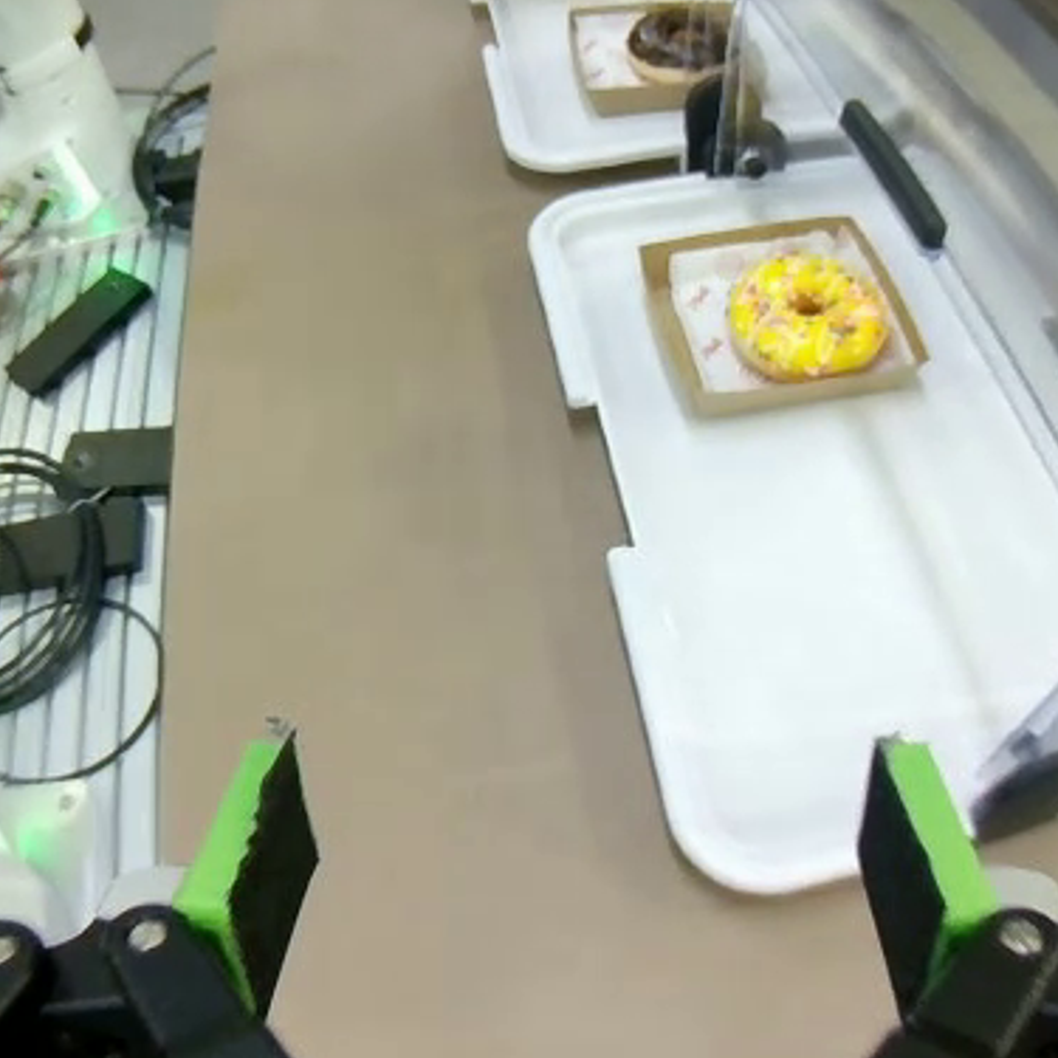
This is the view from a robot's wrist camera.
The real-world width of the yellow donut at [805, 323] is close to 9 cm.
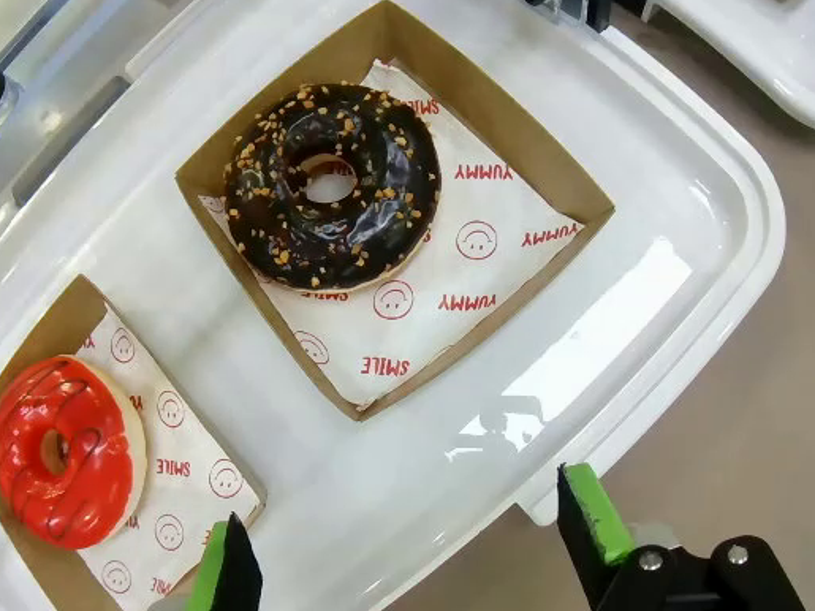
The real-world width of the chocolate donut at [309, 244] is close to 9 cm.
